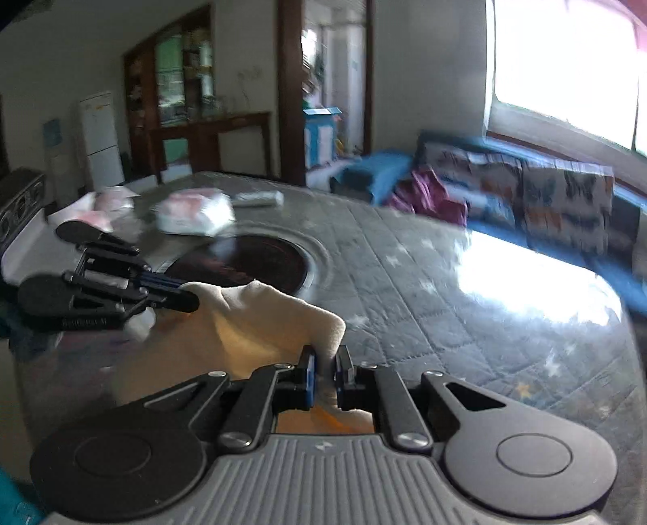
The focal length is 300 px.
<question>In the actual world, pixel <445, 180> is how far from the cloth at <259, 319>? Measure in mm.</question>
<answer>Around 1646 millimetres.</answer>
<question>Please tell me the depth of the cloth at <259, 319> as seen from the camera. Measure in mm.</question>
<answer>Around 178 millimetres.</answer>
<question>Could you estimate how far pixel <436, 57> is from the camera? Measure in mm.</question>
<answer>Around 1388 millimetres.</answer>
